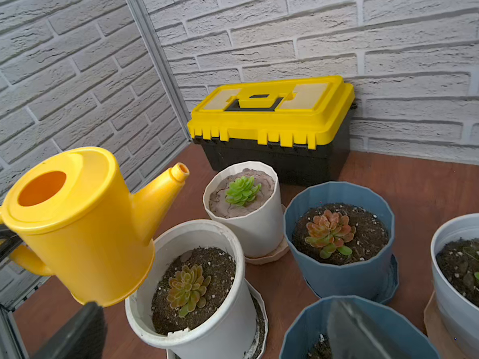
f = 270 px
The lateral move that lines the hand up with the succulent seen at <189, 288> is 4 centimeters to the left.
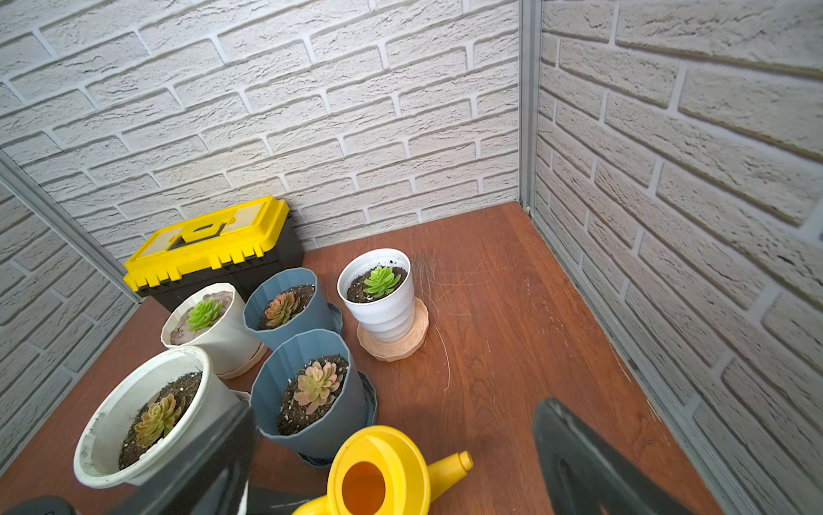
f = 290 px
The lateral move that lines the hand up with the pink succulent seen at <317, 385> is 11 centimeters to the left.
